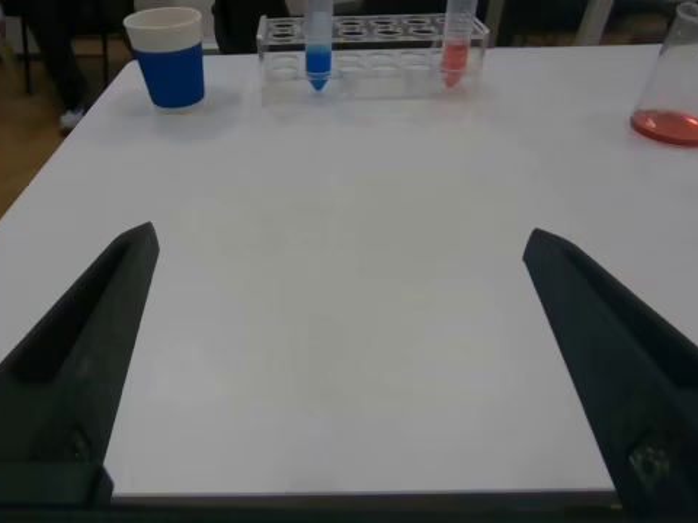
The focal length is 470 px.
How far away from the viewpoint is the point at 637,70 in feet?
1.99

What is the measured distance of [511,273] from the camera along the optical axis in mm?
328

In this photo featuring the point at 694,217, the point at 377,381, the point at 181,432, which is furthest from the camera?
the point at 694,217

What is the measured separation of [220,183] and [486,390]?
0.27 meters

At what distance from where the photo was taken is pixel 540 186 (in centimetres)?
40.8

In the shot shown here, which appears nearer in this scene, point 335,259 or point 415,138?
point 335,259

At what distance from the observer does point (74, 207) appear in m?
0.36

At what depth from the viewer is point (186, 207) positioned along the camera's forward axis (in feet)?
1.22

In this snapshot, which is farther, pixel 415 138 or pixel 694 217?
pixel 415 138

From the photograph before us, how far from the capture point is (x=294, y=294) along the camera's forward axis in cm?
30.6

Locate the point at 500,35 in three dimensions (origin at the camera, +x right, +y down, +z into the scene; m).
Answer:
(0.882, -1.327, 2.841)

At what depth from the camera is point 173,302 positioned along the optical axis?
11.57 inches

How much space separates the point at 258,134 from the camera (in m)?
0.46

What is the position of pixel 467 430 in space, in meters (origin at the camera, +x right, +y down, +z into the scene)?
(0.059, 0.085, 0.242)

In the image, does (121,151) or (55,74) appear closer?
(121,151)

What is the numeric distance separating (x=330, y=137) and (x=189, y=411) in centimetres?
30.5

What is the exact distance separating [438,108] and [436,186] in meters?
0.15

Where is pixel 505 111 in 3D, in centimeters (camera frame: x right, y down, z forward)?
(16.3, -15.9, 51.2)

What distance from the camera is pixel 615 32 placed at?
2.99m

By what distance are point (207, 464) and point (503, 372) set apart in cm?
16.5

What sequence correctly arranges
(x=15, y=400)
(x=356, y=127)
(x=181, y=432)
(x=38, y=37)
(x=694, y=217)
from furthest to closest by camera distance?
(x=38, y=37) → (x=356, y=127) → (x=694, y=217) → (x=181, y=432) → (x=15, y=400)

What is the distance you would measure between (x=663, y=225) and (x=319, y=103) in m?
0.34

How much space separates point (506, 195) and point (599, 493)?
23.6 cm
